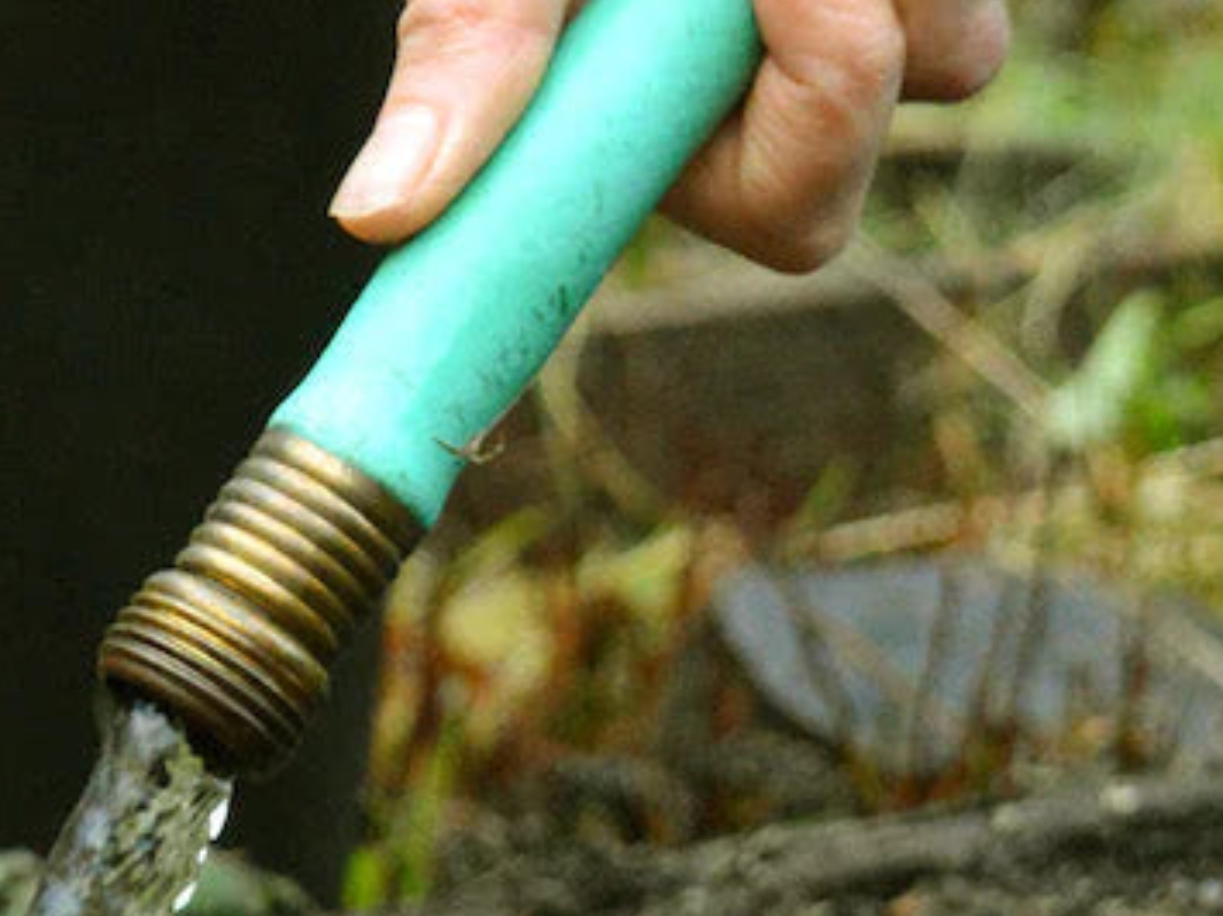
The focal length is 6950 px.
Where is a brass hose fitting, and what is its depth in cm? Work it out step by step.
Position in the image: (263, 600)
Endpoints: (173, 717), (360, 466)
Apparent span = √((360 - 173)² + (717 - 466)²) = 313 px
Real span ≈ 4.3 cm
Distance = focal length × real span / apparent span = 6950 × 4.3 / 313 = 95.5 cm
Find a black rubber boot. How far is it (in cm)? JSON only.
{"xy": [74, 273], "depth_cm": 134.2}
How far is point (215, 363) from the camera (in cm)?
134.5
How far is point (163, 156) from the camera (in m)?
1.338
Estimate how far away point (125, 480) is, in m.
1.342
